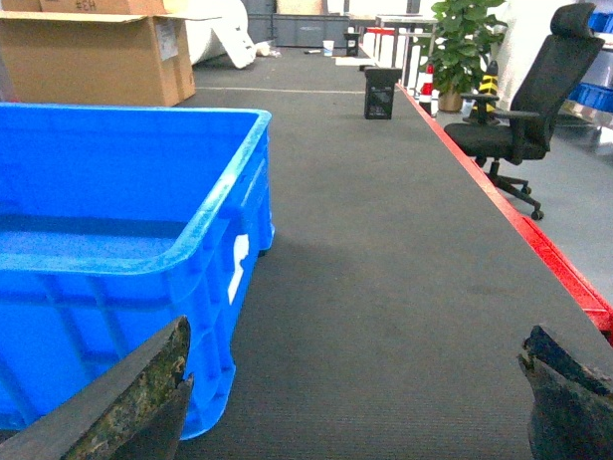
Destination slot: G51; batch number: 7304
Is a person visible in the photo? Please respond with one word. No
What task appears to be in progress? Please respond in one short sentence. A gripper appears to be working near a container on a dark surface, although the exact task is unclear.
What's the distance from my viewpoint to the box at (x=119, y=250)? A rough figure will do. 52 centimetres
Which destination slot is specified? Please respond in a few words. Slot G51
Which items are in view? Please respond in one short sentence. A blue bin, a cardboard box, a black office chair, a green plant, a small black object and a dark surface with a red edge are in view.
